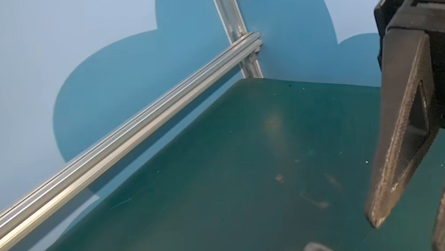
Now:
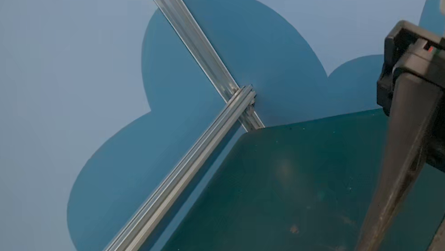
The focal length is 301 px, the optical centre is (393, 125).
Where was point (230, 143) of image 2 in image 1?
[226, 84]
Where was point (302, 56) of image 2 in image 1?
[317, 17]
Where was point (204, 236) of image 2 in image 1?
[186, 165]
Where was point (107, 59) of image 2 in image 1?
out of view
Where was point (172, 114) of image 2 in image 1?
[176, 39]
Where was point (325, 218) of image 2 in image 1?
[311, 174]
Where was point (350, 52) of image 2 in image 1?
[365, 26]
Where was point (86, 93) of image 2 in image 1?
out of view
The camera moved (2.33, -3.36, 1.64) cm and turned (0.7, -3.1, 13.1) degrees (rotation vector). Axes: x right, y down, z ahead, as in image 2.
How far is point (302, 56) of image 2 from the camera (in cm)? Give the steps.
Match in image 1: (317, 17)
Lens distortion: small, but non-square pixels can throw off triangulation
Depth by eye ≈ 69.0 cm
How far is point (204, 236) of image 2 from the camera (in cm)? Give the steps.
Match in image 1: (186, 165)
Lens distortion: small, but non-square pixels can throw off triangulation
Depth by eye ≈ 54.8 cm
